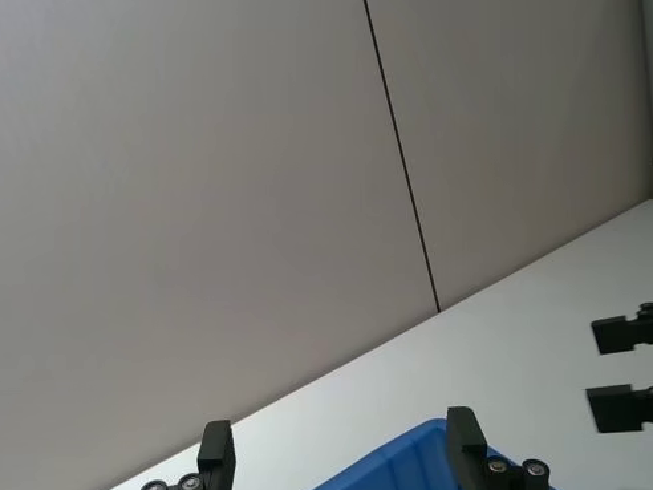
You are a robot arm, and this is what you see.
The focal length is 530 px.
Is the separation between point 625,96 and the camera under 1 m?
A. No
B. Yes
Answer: B
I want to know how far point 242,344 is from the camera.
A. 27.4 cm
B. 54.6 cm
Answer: B
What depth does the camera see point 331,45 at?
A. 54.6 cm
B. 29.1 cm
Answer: A
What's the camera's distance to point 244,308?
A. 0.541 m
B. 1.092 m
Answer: A
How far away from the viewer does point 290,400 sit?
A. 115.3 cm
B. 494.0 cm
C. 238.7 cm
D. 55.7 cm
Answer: D
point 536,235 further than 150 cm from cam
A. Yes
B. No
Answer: B
